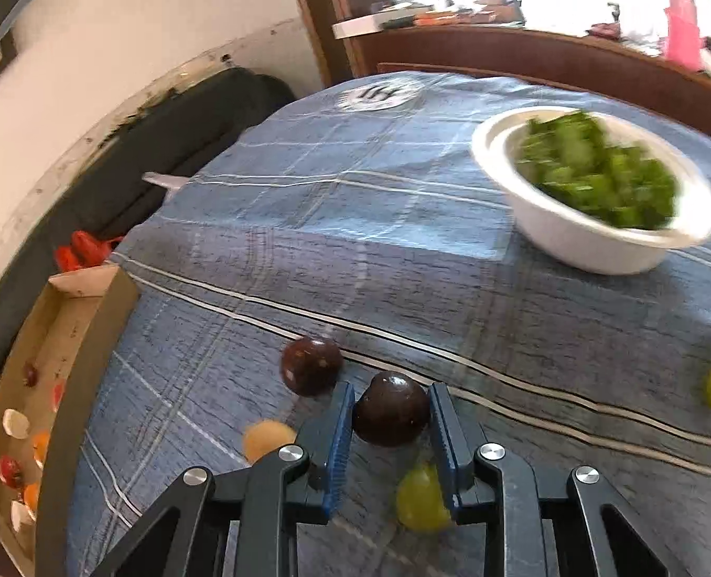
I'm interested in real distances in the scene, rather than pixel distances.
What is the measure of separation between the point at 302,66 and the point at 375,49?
0.576 metres

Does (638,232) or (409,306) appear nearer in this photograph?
(638,232)

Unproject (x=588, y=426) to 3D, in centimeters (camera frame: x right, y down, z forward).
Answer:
(9.4, 5.5, 9.7)

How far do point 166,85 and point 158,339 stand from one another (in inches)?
50.76

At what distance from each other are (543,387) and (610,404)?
33 mm

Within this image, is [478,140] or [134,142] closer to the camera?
[478,140]

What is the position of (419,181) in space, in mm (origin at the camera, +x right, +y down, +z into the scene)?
(48, -83, 237)

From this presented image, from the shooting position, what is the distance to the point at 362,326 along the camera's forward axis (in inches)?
6.40

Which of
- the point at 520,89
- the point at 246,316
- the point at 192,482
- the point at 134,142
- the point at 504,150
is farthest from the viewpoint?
the point at 134,142

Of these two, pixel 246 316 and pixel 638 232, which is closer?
pixel 638 232

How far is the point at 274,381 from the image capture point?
157mm

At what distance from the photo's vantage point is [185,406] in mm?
161

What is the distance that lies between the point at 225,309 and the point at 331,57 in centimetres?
130.4

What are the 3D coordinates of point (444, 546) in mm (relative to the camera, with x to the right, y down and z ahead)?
(30, 94, 87)

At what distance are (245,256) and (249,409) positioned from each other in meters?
0.114

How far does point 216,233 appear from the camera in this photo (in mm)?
240

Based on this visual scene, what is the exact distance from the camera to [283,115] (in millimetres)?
446

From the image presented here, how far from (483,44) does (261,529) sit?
787mm

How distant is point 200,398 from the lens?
0.163m

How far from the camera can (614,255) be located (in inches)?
4.44

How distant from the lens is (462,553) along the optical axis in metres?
0.083

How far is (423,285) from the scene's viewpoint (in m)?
0.163

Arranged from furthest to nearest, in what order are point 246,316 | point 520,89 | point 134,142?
point 134,142
point 520,89
point 246,316
